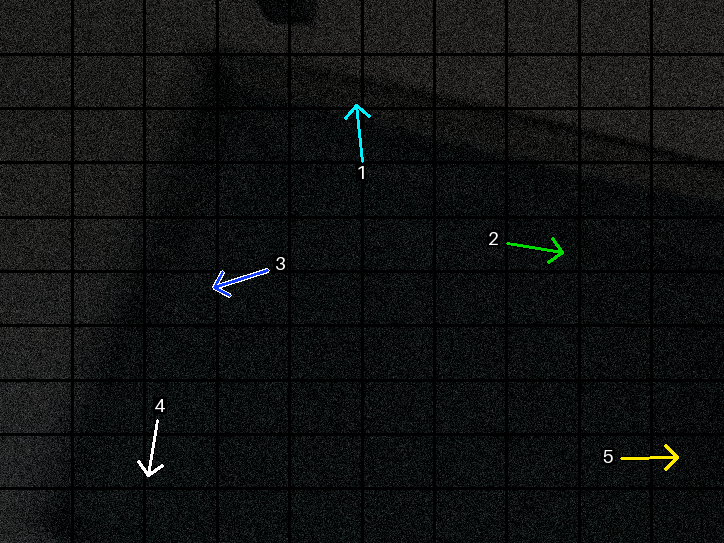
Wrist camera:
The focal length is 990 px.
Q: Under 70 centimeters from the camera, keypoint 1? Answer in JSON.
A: {"estimate": true}
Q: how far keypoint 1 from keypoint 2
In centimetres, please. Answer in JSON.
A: {"estimate_cm": 16.3}
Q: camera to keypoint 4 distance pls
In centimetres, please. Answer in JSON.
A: {"estimate_cm": 43.2}
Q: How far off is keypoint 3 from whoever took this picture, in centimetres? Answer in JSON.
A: {"estimate_cm": 50.4}
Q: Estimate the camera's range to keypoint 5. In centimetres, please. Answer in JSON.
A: {"estimate_cm": 47.2}
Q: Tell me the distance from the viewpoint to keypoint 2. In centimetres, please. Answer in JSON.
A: {"estimate_cm": 51.8}
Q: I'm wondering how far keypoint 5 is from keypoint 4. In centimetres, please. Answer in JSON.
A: {"estimate_cm": 25.0}
